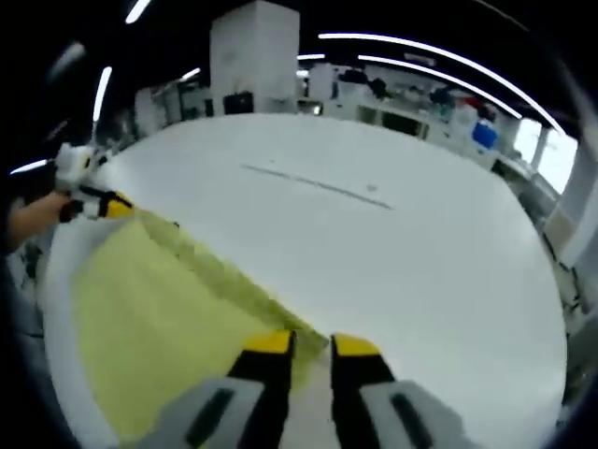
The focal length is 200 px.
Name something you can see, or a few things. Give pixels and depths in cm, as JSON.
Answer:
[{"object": "garment", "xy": [159, 318], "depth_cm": 13.4}, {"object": "thin strip", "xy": [318, 185], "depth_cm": 30.5}]

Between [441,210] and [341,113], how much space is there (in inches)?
81.67

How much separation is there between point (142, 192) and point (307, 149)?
0.408m

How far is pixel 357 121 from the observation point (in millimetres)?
1840

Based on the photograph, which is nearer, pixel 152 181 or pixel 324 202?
pixel 324 202

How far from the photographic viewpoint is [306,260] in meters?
0.195

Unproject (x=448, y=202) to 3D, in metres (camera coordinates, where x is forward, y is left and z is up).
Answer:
(0.290, -0.259, 0.072)

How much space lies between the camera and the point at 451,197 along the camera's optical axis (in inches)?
12.02

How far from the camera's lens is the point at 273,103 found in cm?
222.6

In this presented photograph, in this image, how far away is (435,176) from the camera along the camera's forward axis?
1.213 ft

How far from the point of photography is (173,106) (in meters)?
3.592

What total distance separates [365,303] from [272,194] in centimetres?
20.3

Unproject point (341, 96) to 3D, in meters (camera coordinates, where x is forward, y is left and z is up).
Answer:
(1.770, -0.385, 1.659)

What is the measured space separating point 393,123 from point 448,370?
3198 mm

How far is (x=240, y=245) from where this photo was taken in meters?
0.208

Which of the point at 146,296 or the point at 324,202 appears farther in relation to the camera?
the point at 324,202

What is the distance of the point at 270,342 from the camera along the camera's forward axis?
0.094 meters
